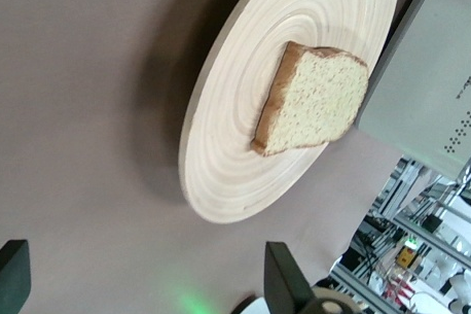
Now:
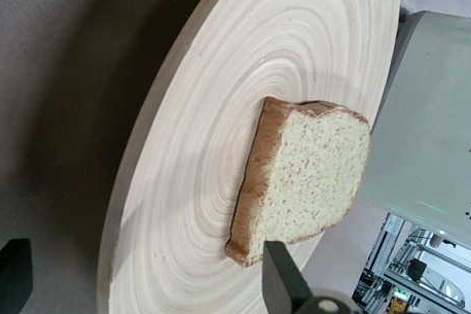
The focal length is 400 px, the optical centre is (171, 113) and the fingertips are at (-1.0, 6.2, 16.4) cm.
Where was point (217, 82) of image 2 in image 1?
[256, 29]
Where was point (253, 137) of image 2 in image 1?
[277, 68]
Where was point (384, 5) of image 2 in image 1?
out of view
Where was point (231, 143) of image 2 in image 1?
[262, 70]
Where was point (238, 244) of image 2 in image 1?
[259, 141]
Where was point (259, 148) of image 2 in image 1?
[281, 76]
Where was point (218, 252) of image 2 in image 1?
[245, 145]
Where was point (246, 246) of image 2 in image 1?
[265, 142]
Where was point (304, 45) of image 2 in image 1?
[321, 6]
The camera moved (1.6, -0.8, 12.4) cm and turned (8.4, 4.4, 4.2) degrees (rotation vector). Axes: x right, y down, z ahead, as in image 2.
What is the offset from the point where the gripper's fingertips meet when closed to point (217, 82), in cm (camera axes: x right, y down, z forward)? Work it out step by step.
Match in image 1: (256, 29)
Lens distortion: small
Without the rotation = (256, 29) rotated by (-8.4, -4.4, -4.2) degrees = (219, 85)
Parallax in y = 85 - 82 = 3 px, too small to triangulate
Depth by eye ≈ 19.4 cm
Right of the camera = (x - centre x) · depth / focal length = (217 - 171) · 19.4 / 400 = 2.2 cm
Down from the camera = (y - centre y) · depth / focal length = (82 - 113) · 19.4 / 400 = -1.5 cm
Offset = (right, down, depth) - fingertips = (2.2, -1.5, 19.4) - (-1.0, 6.2, 16.4) = (3.2, -7.7, 3.0) cm
Between the fingers? no
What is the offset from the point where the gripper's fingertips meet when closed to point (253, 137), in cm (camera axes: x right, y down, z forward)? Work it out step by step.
Match in image 1: (277, 68)
Lens distortion: small
Without the rotation = (277, 68) rotated by (-8.4, -4.4, -4.2) degrees = (243, 121)
Parallax in y = 121 - 137 = -16 px
Pixels from centre = 121 - 113 = 8 px
Depth = (focal length · move down - pixels from centre · move ahead) / parallax = (400 · (-0.8) - 8 · 12.4) / (-16) = (-320 - 99.2) / (-16) = -419.2 / (-16) = 26.2 cm
Right of the camera = (x - centre x) · depth / focal length = (253 - 171) · 26.2 / 400 = 5.4 cm
Down from the camera = (y - centre y) · depth / focal length = (137 - 113) · 26.2 / 400 = 1.6 cm
Offset = (right, down, depth) - fingertips = (5.4, 1.6, 26.2) - (-1.0, 6.2, 16.4) = (6.4, -4.6, 9.8) cm
Between the fingers? no
